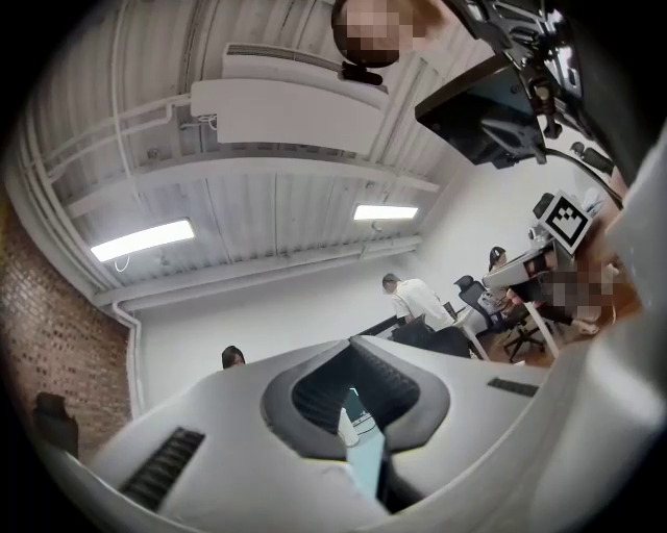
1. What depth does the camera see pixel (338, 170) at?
From the viewpoint of this photo, pixel (338, 170) is 1.452 metres away.
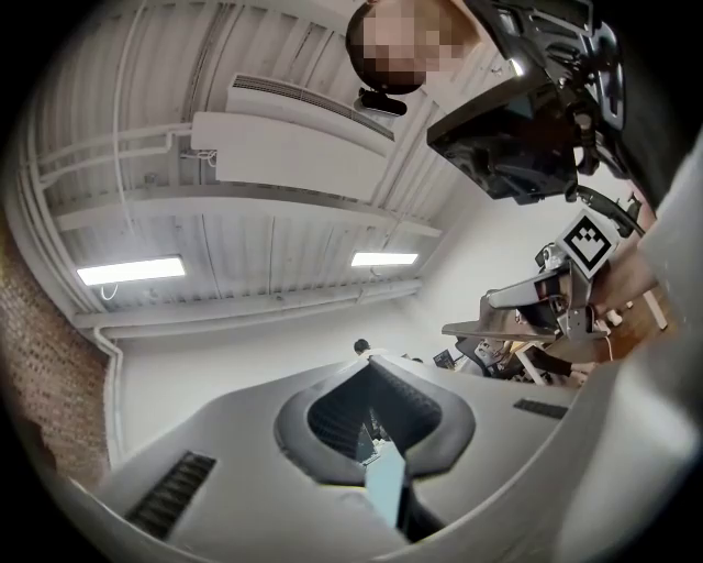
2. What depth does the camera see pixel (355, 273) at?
From the viewpoint of this photo, pixel (355, 273) is 2.897 metres away.
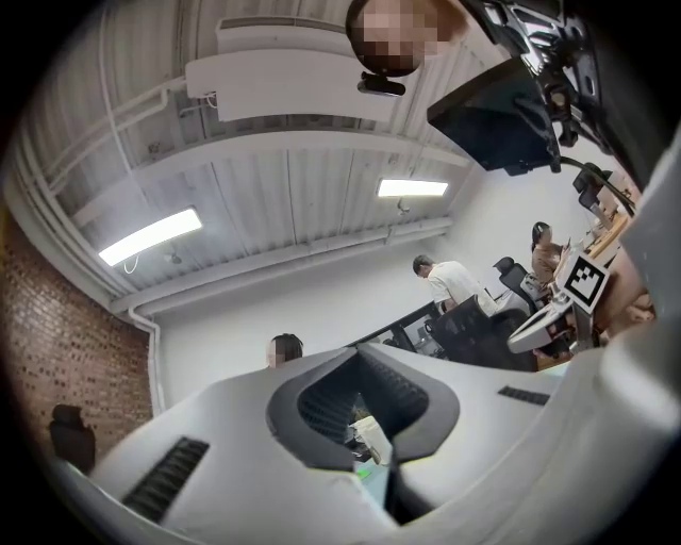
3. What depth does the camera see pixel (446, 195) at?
From the viewpoint of this photo, pixel (446, 195) is 2.509 metres away.
